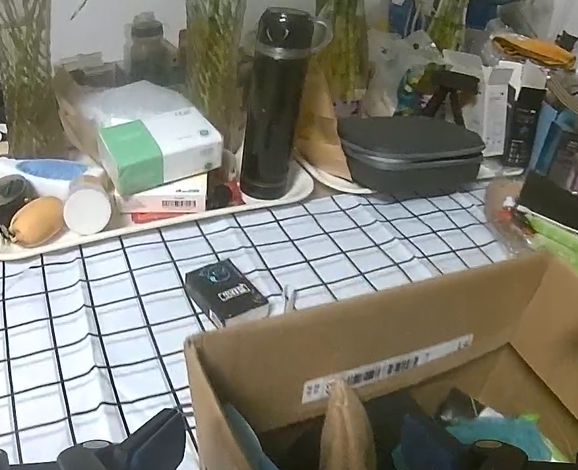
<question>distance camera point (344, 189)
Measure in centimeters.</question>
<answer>Approx. 65.8 cm</answer>
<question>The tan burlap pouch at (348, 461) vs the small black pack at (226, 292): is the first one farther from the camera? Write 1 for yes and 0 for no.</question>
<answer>0</answer>
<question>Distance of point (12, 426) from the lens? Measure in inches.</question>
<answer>Approx. 12.7 in</answer>
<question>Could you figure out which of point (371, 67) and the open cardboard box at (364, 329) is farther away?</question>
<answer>Point (371, 67)</answer>
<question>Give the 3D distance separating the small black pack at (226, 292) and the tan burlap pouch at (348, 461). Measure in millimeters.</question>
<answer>Approx. 258 mm</answer>
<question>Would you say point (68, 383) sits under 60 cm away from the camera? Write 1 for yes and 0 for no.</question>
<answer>1</answer>
